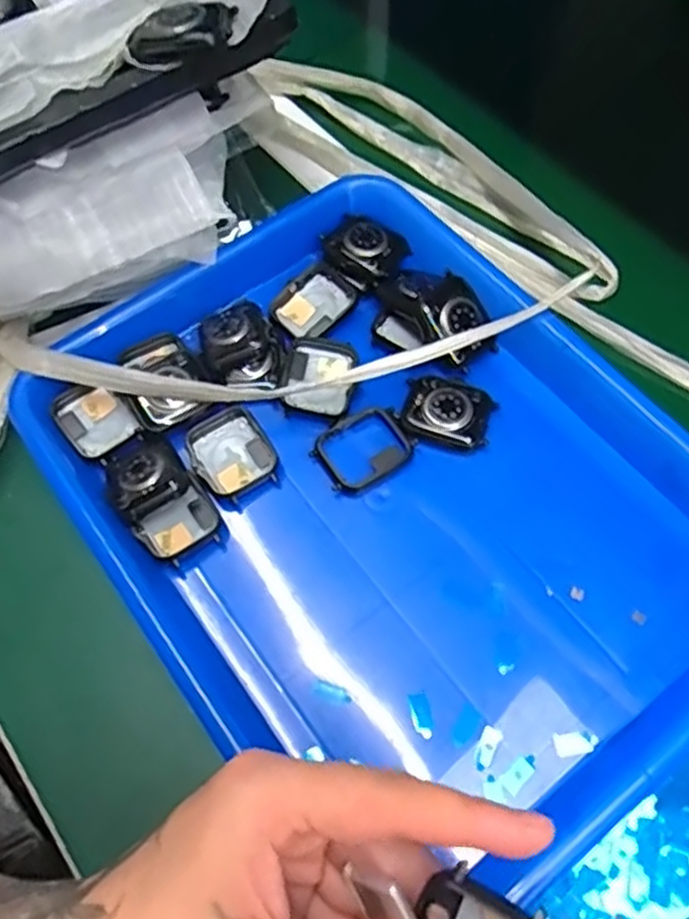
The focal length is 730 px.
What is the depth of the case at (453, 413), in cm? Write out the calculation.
Endpoints: (405, 400), (487, 428)
Actual size ≈ 4.4 cm
Size in pixels = √((487 − 405)² + (428 − 400)²) = 87 px
Distance = focal length × actual size / size in pixels = 730 × 4.4 / 87 = 36.9 cm
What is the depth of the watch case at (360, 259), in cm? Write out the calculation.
Endpoints: (337, 226), (394, 274)
Actual size ≈ 4.3 cm
Size in pixels = √((394 − 337)² + (274 − 226)²) = 75 px
Distance = focal length × actual size / size in pixels = 730 × 4.3 / 75 = 41.9 cm
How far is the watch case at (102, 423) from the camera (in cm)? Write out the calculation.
Endpoints: (73, 389), (113, 449)
Actual size ≈ 3.8 cm
Size in pixels = √((113 − 73)² + (449 − 389)²) = 72 px
Distance = focal length × actual size / size in pixels = 730 × 3.8 / 72 = 38.5 cm
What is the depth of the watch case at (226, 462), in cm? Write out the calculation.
Endpoints: (208, 418), (251, 491)
Actual size ≈ 4.2 cm
Size in pixels = √((251 − 208)² + (491 − 418)²) = 85 px
Distance = focal length × actual size / size in pixels = 730 × 4.2 / 85 = 36.1 cm
